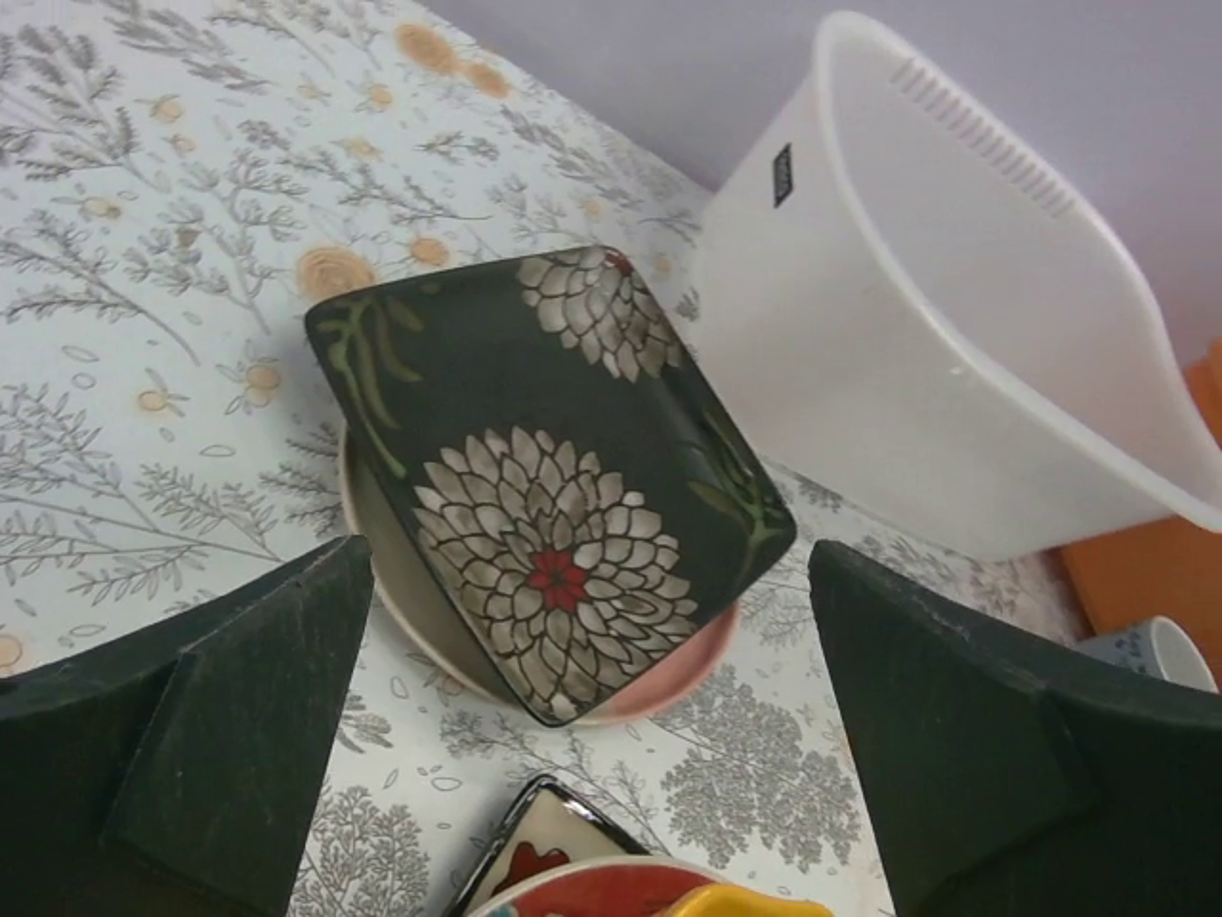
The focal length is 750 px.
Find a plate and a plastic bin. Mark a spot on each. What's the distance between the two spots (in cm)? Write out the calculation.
Plate: pixel (583, 497), depth ≈ 34.3 cm
Plastic bin: pixel (930, 333), depth ≈ 31.8 cm
Gap in the image plane ≈ 16.5 cm
Depth gap = 34.3 − 31.8 = 2.5 cm
Distance = √(gap in the image plane² + depth gap²) = √(16.5² + 2.5²) = 16.7 cm
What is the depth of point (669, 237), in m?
0.502
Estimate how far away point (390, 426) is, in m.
0.298
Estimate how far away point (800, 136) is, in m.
0.393
